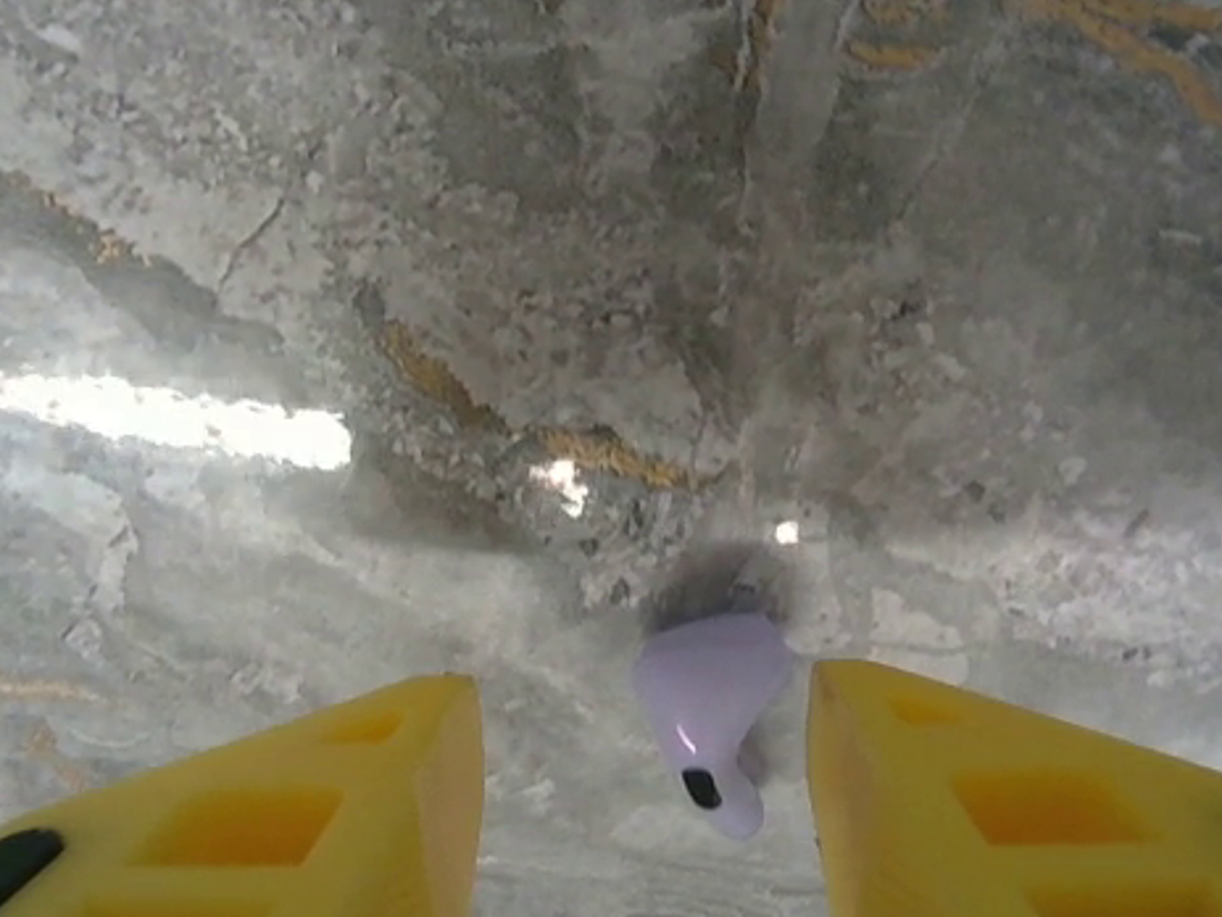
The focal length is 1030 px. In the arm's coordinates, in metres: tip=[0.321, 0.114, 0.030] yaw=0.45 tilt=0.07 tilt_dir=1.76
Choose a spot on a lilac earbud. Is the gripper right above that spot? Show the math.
Lilac earbud: pixel (715, 673)
Where the gripper would land: (639, 589)
Error right in the picture ≈ 0.008 m
Error up in the picture ≈ -0.004 m
Picture right, in the arm's axes = (cos(yaw), sin(yaw)) = (cos(0.45), sin(0.45)) = (0.900, 0.435)
Picture up, in the arm's axes = (-sin(yaw), cos(yaw)) = (-0.435, 0.900)
Move = error right × picture right + error up × picture up = 0.008 × (0.900, 0.435) + (-0.004) × (-0.435, 0.900) = (0.009, 0.000) m
Goal = tip + move = (0.321, 0.114) + (0.009, 0.000) = (0.330, 0.114) m
Length of the move = √(0.009² + 0.000²) = 0.009 m
Lined up (within 0.02 m)? 0.009 < 0.02, so yes
